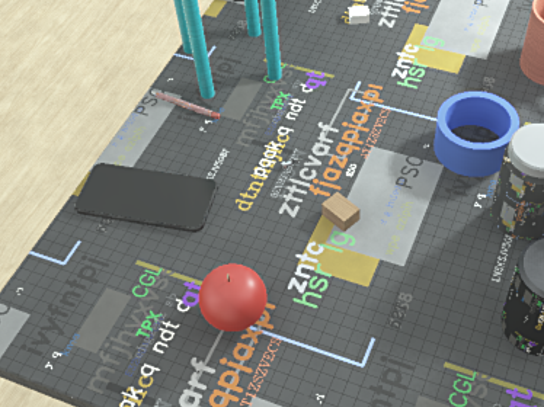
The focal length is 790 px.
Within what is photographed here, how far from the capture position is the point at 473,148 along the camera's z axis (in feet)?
2.938

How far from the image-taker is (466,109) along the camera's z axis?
0.962m

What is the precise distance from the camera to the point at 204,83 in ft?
3.363

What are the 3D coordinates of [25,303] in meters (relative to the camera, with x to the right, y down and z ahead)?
(-0.267, 0.108, 0.868)

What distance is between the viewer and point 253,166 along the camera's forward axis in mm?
967

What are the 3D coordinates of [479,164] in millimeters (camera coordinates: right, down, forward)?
(240, -45, 914)

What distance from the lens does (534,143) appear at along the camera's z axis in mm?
798

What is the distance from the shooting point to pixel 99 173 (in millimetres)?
967

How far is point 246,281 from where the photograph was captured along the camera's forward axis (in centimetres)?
79.1

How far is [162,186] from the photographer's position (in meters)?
0.946

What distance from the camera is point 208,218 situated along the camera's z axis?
922 millimetres
